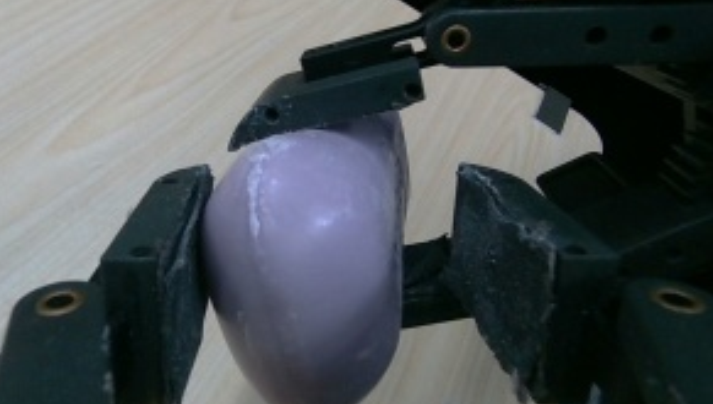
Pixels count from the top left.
(1) What is the Euclidean distance between the spot at [62, 231] and the spot at [469, 89]?
1. 0.19m 2. 0.43m 3. 0.29m
Solution: 3. 0.29m
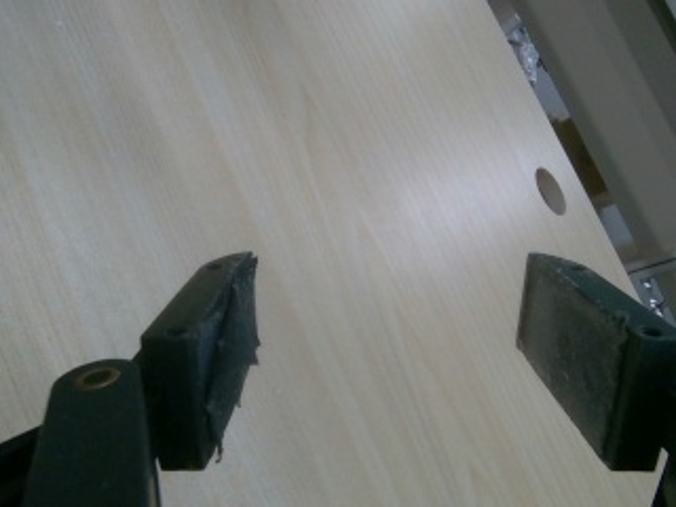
(2) What is the Euclidean distance between the spot at [231, 250] and the spot at [484, 60]?
1. 0.36m 2. 1.99m 3. 0.64m 4. 1.13m
Solution: 1. 0.36m
